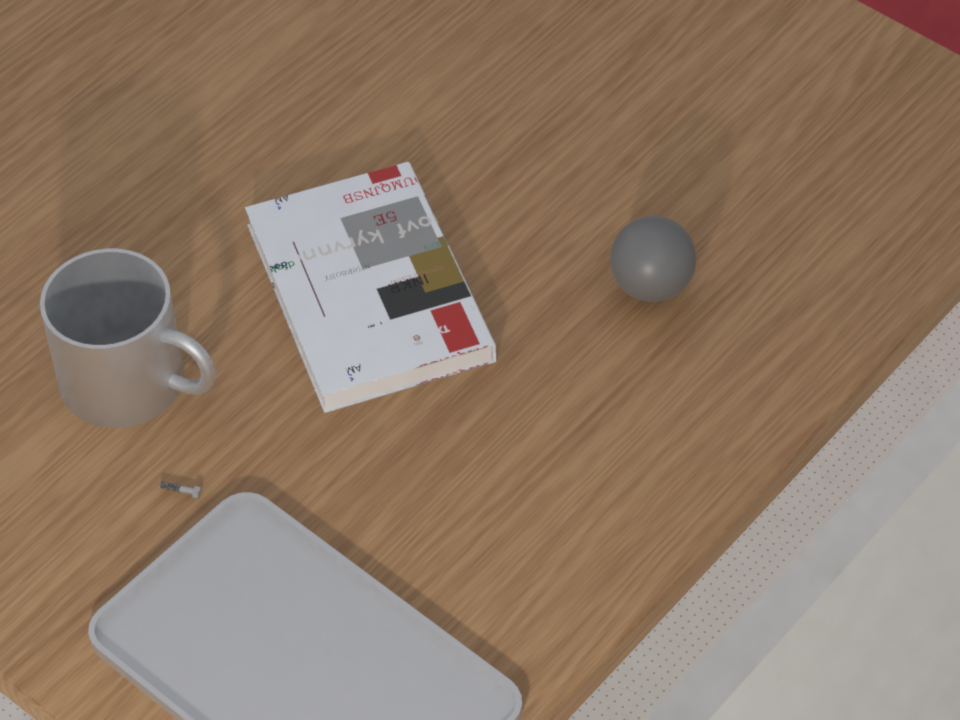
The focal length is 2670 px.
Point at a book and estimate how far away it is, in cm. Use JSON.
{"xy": [369, 286], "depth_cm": 190.7}
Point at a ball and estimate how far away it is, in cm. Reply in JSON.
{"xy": [653, 258], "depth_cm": 187.2}
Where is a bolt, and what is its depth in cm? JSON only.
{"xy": [182, 489], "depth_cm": 181.7}
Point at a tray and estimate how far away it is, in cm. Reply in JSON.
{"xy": [285, 632], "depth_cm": 174.7}
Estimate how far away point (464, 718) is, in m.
1.70
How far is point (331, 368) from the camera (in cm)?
186.1
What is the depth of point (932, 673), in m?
1.39
